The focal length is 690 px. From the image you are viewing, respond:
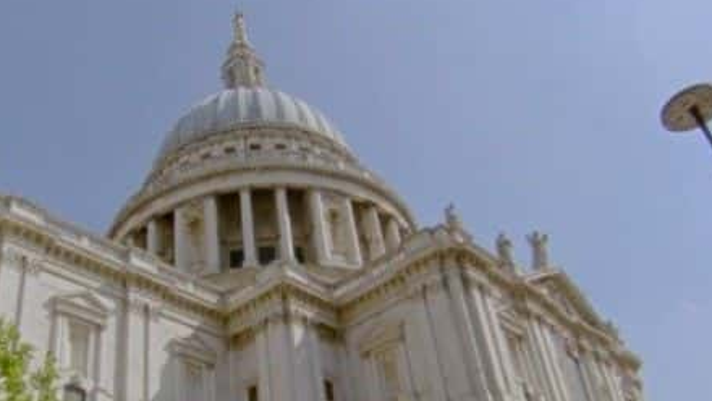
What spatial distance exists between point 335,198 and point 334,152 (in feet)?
28.0

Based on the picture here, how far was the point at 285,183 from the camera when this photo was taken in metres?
44.7

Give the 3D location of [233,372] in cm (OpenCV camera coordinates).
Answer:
(-536, 757, 2984)

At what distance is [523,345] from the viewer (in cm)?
3143

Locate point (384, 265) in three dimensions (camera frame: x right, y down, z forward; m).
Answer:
(1.21, 3.01, 32.07)

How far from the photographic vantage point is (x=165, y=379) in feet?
88.2

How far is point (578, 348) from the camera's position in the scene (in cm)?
3620

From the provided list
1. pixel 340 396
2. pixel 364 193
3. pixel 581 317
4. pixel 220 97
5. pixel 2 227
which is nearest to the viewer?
pixel 2 227

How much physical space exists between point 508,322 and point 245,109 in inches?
1206

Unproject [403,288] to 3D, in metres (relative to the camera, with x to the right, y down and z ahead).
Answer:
(1.98, 3.83, 30.50)

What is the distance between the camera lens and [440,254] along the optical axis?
2923 cm

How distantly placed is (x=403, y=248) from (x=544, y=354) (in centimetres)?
770

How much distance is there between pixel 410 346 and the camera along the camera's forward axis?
29.1m

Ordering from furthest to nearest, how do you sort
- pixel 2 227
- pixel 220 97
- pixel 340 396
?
pixel 220 97 → pixel 340 396 → pixel 2 227

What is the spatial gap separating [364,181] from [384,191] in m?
2.27

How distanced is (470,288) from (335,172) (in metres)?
19.4

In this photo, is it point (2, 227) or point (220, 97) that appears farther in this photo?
point (220, 97)

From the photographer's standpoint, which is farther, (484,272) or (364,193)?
(364,193)

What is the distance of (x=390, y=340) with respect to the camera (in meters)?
29.9

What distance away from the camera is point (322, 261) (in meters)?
41.5

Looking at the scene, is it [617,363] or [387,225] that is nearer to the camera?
[617,363]

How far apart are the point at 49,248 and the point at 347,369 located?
13.8m

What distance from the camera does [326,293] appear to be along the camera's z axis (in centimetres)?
3207
